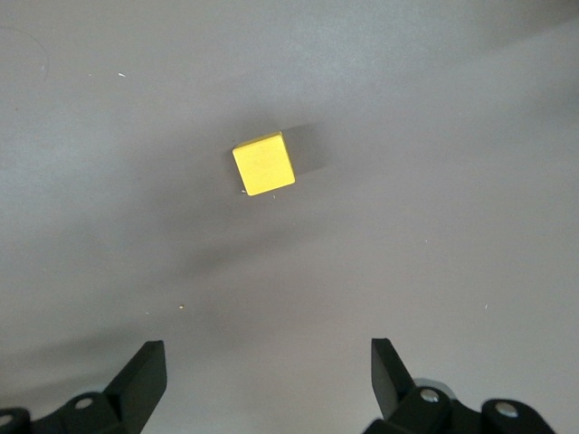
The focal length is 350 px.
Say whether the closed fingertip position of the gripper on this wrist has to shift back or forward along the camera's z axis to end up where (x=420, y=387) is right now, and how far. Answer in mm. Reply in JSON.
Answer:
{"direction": "back", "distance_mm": 55}

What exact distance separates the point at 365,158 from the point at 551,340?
36.7 cm

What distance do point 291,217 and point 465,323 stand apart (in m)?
0.275

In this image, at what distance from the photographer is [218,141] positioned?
38.2 cm

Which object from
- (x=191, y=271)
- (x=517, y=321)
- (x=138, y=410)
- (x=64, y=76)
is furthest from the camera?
(x=517, y=321)

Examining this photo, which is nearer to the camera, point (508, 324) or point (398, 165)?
point (398, 165)

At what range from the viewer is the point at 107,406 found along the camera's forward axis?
103 millimetres

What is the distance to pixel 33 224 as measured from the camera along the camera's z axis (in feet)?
1.343

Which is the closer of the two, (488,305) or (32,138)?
(32,138)

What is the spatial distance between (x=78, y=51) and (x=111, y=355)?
0.377m

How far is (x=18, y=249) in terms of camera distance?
1.373 ft

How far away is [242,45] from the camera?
0.352 metres

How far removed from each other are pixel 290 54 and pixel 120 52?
6.80 inches

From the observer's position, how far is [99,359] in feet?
1.549

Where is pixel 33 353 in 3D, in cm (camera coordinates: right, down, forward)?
(-34.8, 18.3, 46.7)

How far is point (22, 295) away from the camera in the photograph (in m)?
0.438

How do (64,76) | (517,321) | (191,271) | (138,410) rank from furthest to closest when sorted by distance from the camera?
(517,321)
(191,271)
(64,76)
(138,410)

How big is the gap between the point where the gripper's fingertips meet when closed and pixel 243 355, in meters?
0.339

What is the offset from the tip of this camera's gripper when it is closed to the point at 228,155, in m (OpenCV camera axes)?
(-0.059, -0.129, 0.224)

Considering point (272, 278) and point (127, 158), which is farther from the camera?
point (272, 278)

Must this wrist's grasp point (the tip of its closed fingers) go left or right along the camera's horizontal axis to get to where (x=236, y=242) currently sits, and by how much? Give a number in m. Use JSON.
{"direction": "left", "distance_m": 0.055}

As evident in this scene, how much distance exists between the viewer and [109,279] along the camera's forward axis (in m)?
0.434

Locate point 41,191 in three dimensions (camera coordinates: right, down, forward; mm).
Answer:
(-286, -31, 396)

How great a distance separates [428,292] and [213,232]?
27.9cm

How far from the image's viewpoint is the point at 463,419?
0.100 m

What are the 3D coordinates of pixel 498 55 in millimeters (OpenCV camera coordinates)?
(214, -168, 358)

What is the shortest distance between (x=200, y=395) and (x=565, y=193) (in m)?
0.538
